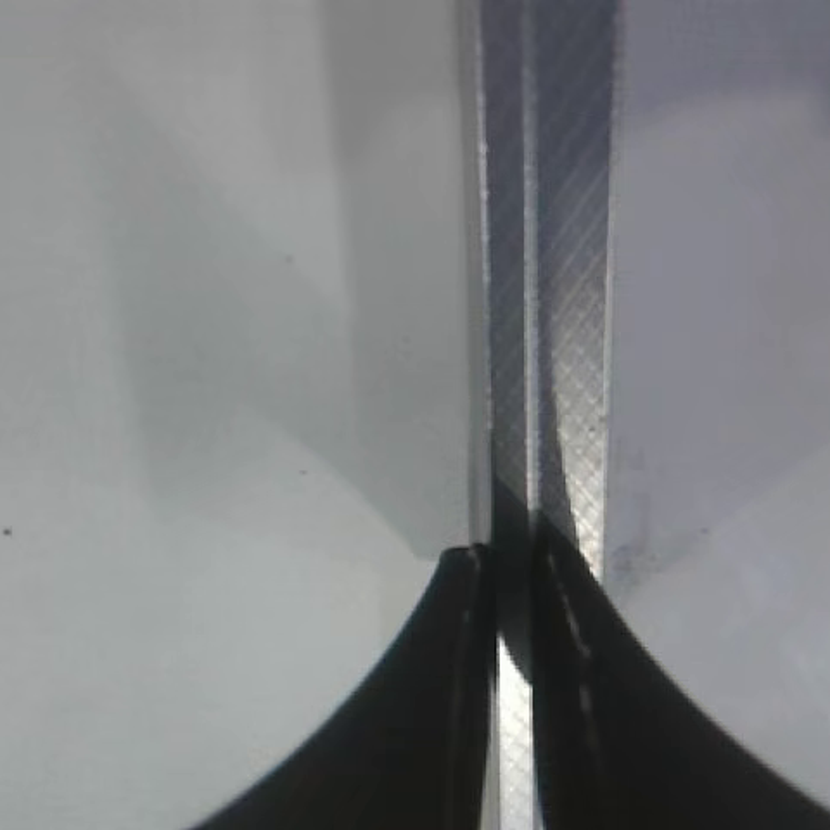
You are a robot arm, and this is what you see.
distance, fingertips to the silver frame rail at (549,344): 4.3 centimetres
